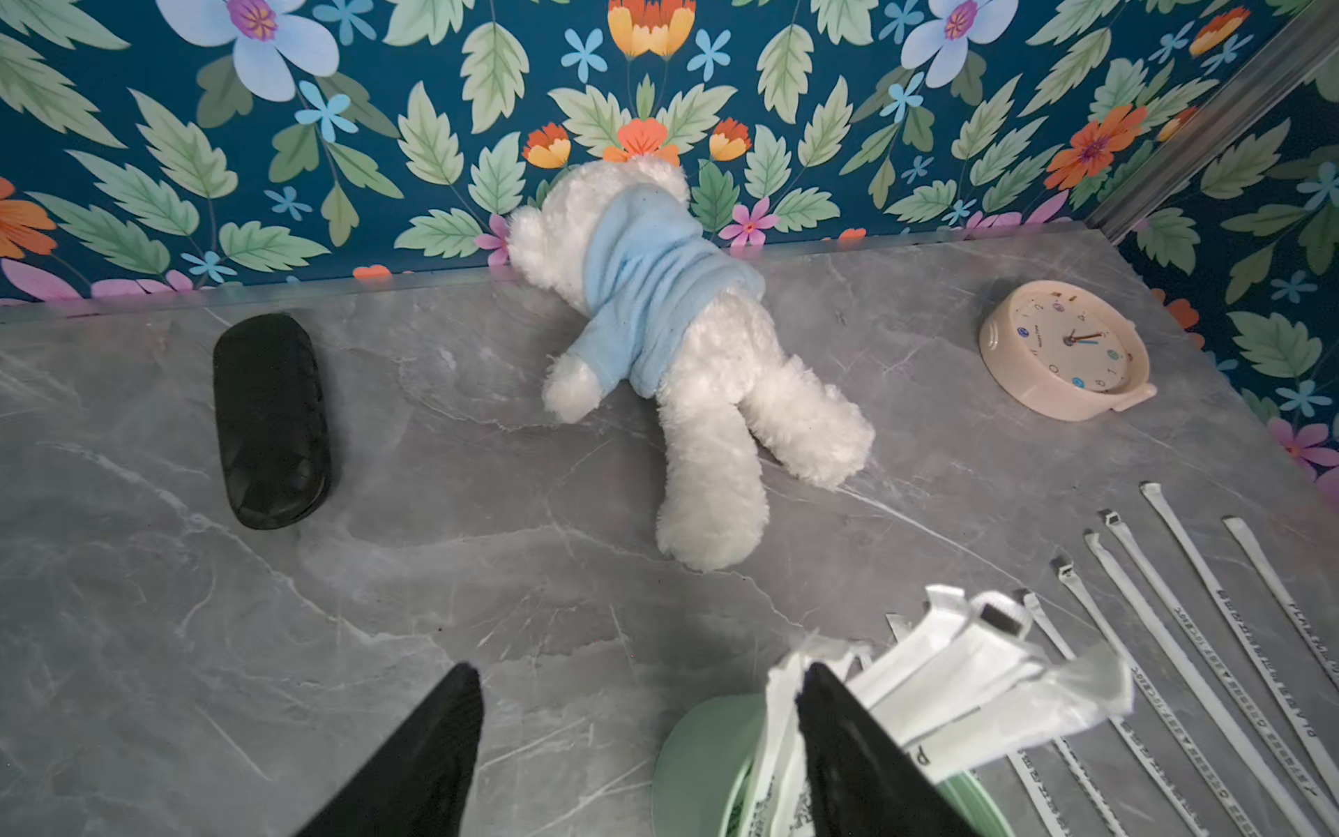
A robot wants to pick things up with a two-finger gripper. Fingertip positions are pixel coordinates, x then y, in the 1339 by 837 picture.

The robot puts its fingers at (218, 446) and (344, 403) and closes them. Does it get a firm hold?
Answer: Yes

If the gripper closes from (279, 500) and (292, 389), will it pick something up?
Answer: No

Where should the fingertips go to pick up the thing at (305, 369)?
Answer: [[217, 466], [349, 418]]

